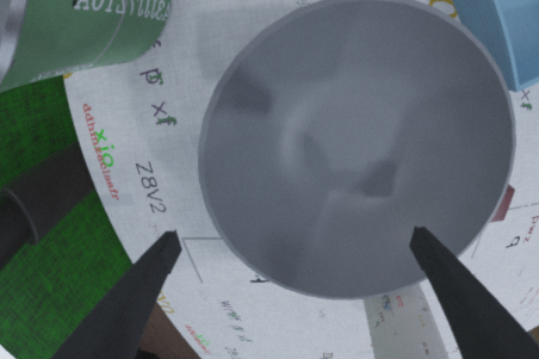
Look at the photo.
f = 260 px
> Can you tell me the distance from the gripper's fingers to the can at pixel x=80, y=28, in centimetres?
12.3 centimetres
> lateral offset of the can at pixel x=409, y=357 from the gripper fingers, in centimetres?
right by 7.3 centimetres
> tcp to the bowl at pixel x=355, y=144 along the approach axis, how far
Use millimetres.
74 millimetres
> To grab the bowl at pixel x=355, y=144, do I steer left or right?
right
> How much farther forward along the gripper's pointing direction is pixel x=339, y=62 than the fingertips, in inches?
2.5 inches
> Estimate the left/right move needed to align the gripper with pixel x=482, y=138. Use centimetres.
right by 10.8 centimetres
